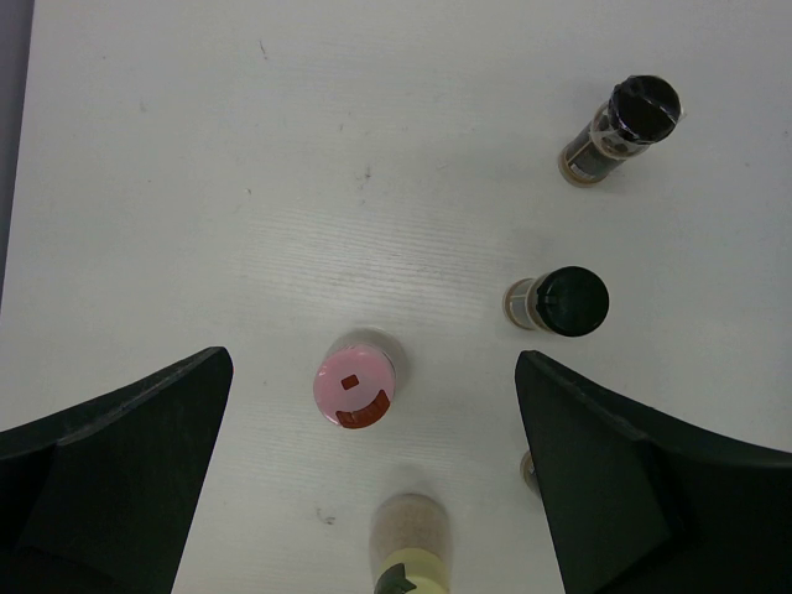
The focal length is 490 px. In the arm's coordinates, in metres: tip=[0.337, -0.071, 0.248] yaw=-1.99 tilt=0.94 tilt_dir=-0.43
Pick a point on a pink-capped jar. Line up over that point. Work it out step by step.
Pink-capped jar: pixel (359, 378)
Spot straight below the gripper: (379, 347)
Error right in the image ≈ -0.012 m
Error up in the image ≈ -0.018 m
Image right, in the arm's axes = (cos(yaw), sin(yaw)) = (cos(-1.99), sin(-1.99)) = (-0.407, -0.913)
Image up, in the arm's axes = (-sin(yaw), cos(yaw)) = (0.913, -0.407)
Move = error right × image right + error up × image up = -0.012 × (-0.407, -0.913) + (-0.018) × (0.913, -0.407) = (-0.012, 0.018) m
Goal = tip + move = (0.337, -0.071) + (-0.012, 0.018) = (0.325, -0.053) m
Distance to move = √((-0.012)² + 0.018²) = 0.022 m
Lined up before moving (within 0.02 m)? 0.022 ≥ 0.02, so no
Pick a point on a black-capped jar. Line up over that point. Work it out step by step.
Black-capped jar: pixel (564, 302)
Spot straight below the gripper: (379, 347)
Error right in the image ≈ 0.105 m
Error up in the image ≈ 0.025 m
Image right, in the arm's axes = (cos(yaw), sin(yaw)) = (cos(-1.99), sin(-1.99)) = (-0.407, -0.913)
Image up, in the arm's axes = (-sin(yaw), cos(yaw)) = (0.913, -0.407)
Move = error right × image right + error up × image up = 0.105 × (-0.407, -0.913) + 0.025 × (0.913, -0.407) = (-0.020, -0.106) m
Goal = tip + move = (0.337, -0.071) + (-0.020, -0.106) = (0.317, -0.177) m
Distance to move = √((-0.020)² + (-0.106)²) = 0.108 m
Lined up before moving (within 0.02 m)? 0.108 ≥ 0.02, so no
